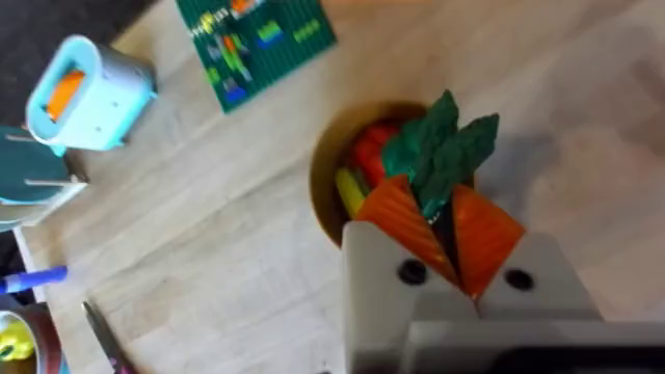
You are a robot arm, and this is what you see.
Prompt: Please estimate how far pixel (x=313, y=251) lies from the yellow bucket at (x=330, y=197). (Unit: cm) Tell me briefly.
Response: Roughly 8.8 centimeters in a straight line.

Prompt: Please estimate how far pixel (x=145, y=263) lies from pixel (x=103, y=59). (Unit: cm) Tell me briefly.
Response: Roughly 26.2 centimeters in a straight line.

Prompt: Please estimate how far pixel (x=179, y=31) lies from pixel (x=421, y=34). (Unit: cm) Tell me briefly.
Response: Roughly 31.3 centimeters in a straight line.

